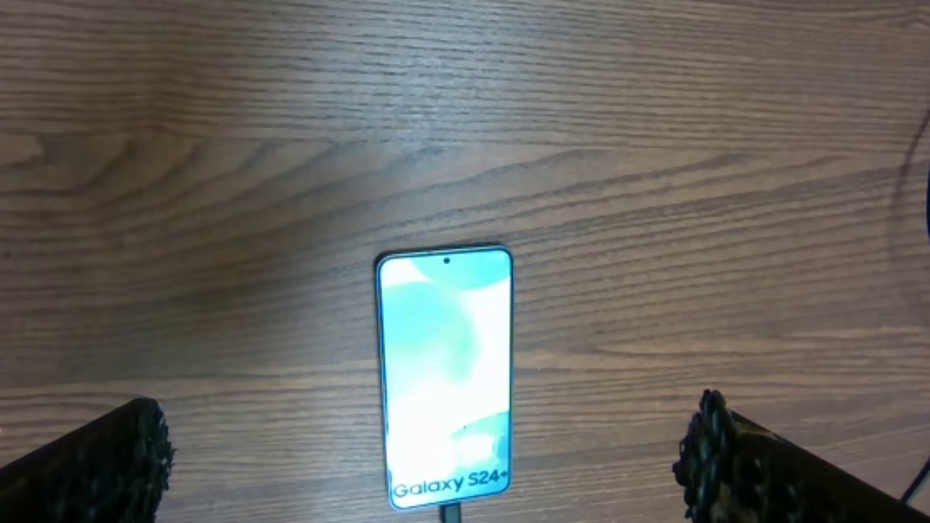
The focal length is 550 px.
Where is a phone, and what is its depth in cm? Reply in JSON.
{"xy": [443, 286], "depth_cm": 29.4}
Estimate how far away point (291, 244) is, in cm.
28.0
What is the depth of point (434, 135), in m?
0.283
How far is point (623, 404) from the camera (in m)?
0.350
